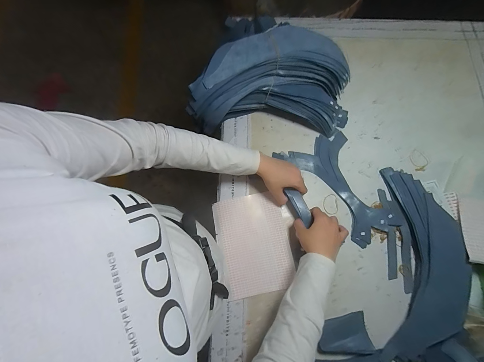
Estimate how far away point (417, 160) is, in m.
0.535
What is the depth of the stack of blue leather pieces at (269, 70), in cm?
49.8
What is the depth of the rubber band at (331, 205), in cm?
51.2
